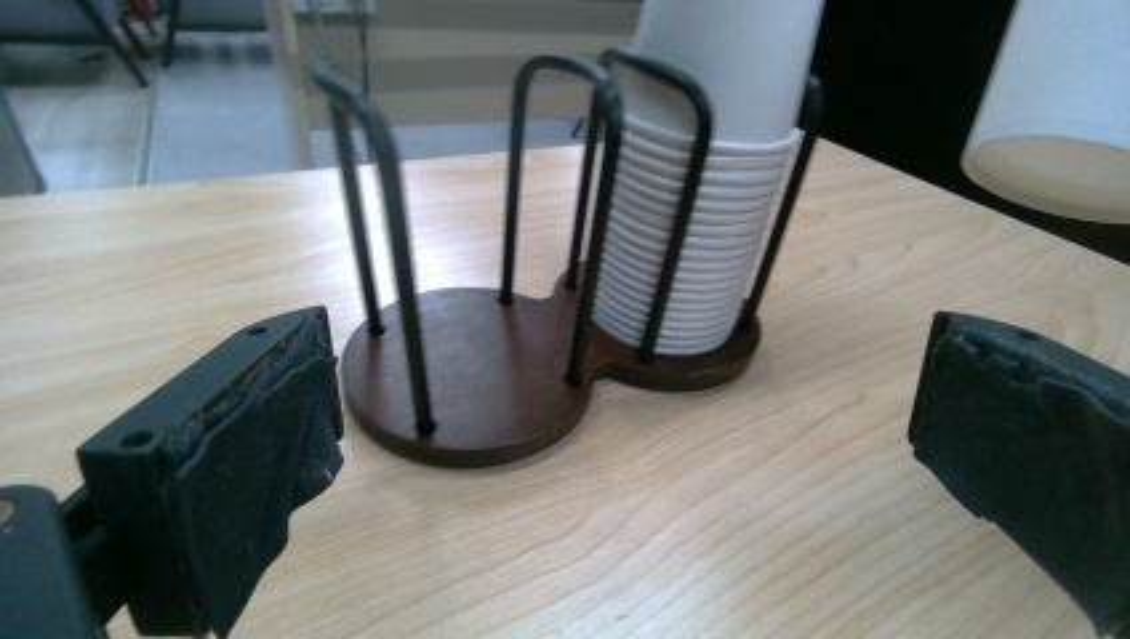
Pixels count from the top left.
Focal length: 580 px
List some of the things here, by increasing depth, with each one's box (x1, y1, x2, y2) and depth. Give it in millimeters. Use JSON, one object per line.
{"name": "white paper cup", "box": [624, 0, 824, 144], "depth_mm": 197}
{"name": "white paper cup", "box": [624, 112, 800, 160], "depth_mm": 213}
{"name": "white paper cup", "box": [618, 146, 789, 192], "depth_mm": 223}
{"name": "white paper cup", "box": [618, 162, 784, 202], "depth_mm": 229}
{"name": "white paper cup", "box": [613, 176, 781, 224], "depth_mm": 232}
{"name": "white paper cup", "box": [618, 210, 765, 250], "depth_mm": 233}
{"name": "white paper cup", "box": [610, 218, 760, 269], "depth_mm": 234}
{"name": "wooden cup holder", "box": [314, 48, 821, 466], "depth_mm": 238}
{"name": "white paper cup", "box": [602, 261, 752, 298], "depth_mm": 249}
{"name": "white paper cup", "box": [605, 277, 728, 330], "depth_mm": 251}
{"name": "white paper cup", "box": [594, 296, 744, 357], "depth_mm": 259}

